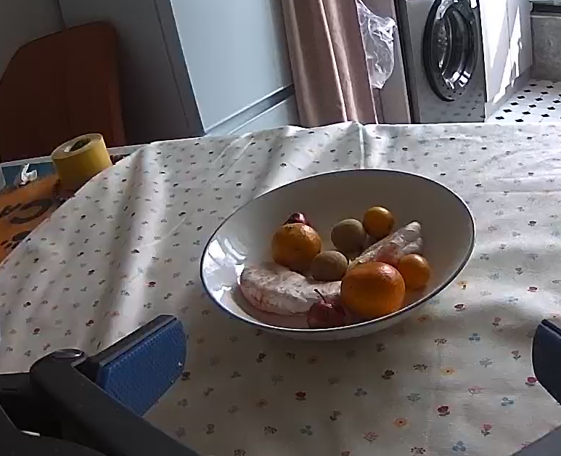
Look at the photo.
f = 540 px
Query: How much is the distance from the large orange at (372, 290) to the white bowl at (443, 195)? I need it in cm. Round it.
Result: 12 cm
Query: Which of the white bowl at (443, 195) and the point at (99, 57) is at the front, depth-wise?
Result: The white bowl at (443, 195)
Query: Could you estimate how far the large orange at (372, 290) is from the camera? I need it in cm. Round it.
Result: 34 cm
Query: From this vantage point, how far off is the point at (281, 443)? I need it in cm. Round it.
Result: 30 cm
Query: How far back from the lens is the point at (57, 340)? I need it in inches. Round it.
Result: 17 in
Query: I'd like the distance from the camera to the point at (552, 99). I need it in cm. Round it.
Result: 236 cm
